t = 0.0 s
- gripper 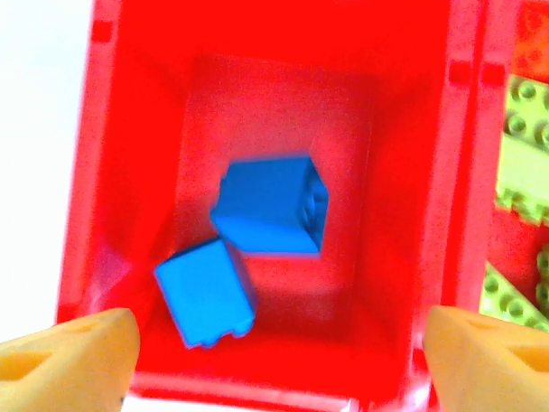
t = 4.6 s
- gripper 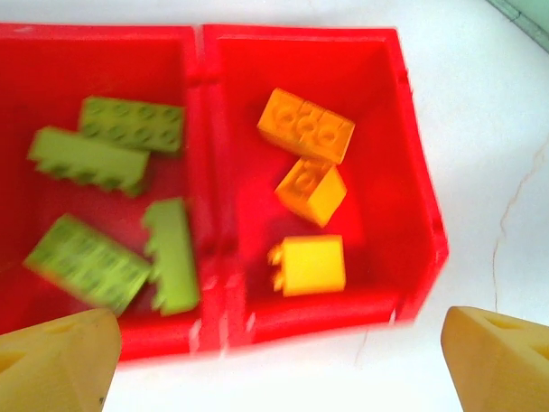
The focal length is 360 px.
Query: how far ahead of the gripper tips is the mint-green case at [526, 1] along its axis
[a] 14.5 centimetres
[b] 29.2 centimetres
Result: [b]
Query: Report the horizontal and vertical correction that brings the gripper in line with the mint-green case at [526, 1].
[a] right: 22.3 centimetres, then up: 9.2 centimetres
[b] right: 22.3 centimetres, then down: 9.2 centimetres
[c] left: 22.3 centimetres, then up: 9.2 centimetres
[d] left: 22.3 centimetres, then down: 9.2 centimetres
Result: [a]
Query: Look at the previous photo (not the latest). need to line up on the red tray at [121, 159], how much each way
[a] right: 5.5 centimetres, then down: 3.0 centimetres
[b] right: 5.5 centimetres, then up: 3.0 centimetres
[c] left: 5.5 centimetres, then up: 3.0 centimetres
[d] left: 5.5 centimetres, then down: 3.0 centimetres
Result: [c]
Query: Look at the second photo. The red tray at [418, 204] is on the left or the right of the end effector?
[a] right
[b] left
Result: [a]
